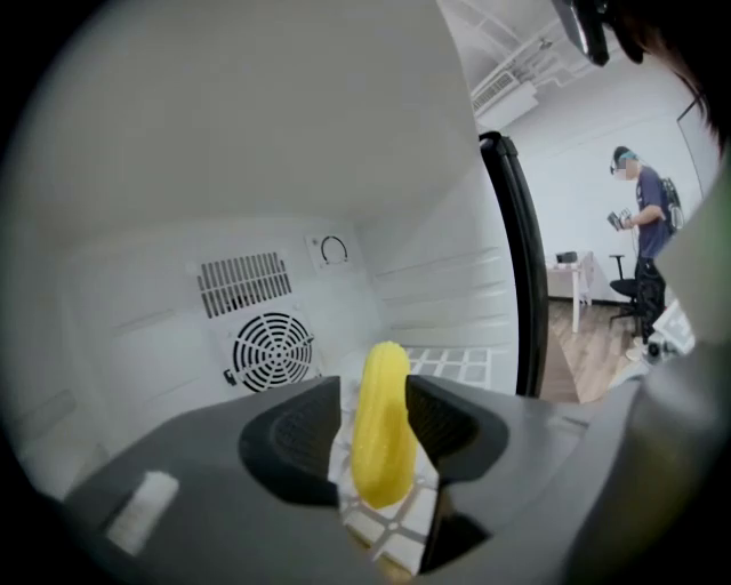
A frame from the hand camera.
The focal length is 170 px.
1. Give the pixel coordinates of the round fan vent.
(271, 350)
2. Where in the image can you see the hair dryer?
hair dryer not found
